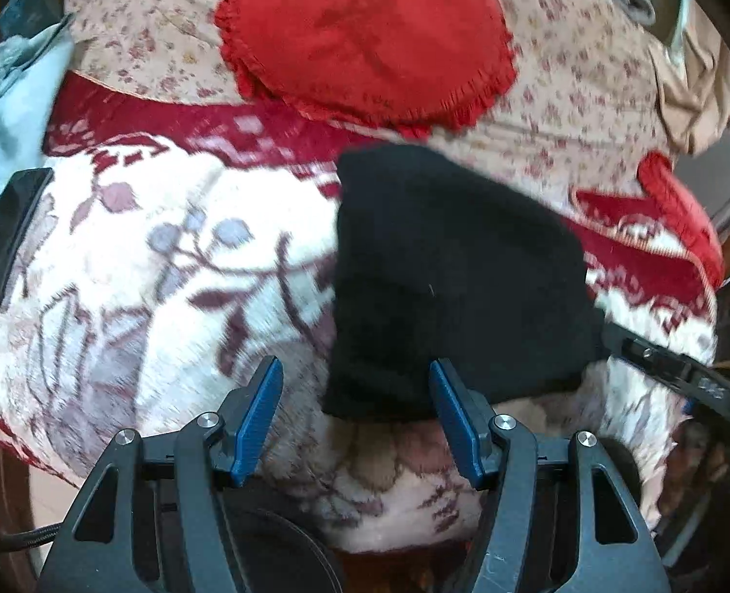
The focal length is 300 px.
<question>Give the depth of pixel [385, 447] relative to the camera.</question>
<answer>6.3 in</answer>
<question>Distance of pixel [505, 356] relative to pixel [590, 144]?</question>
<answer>23.3 in</answer>
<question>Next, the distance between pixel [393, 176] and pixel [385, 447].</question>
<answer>6.1 in</answer>
